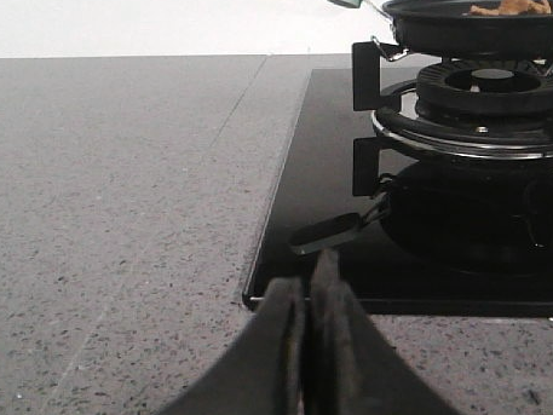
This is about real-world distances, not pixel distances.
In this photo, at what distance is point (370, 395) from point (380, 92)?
38.6 centimetres

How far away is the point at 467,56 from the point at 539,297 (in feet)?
0.559

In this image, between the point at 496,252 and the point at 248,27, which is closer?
the point at 496,252

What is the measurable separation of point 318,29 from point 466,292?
50.8cm

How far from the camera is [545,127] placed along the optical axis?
0.375 meters

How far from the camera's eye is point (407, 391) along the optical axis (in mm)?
78

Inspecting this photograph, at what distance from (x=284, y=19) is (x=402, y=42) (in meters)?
0.333

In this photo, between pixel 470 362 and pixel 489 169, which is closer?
pixel 470 362

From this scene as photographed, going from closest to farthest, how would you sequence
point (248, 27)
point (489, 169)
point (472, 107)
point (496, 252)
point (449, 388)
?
point (449, 388)
point (496, 252)
point (489, 169)
point (472, 107)
point (248, 27)

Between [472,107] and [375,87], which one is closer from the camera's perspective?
[472,107]

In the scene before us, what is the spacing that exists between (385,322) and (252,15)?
53.4 cm

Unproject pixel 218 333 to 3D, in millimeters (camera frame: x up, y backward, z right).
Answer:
(-50, -243, -23)

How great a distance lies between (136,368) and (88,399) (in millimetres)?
19

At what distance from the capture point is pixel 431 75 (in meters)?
0.416

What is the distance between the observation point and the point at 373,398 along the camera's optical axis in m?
0.075

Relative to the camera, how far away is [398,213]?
0.317 meters

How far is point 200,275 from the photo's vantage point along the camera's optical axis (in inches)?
11.16

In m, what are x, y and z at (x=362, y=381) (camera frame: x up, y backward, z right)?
(-0.023, -0.079, 0.011)

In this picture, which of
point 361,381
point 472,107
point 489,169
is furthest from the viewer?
point 472,107

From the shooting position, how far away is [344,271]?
27.2 cm

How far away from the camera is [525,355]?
0.713ft

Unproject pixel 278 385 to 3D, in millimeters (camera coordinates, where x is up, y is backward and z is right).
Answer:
(-24, -80, 0)

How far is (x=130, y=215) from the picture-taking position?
34.5 cm
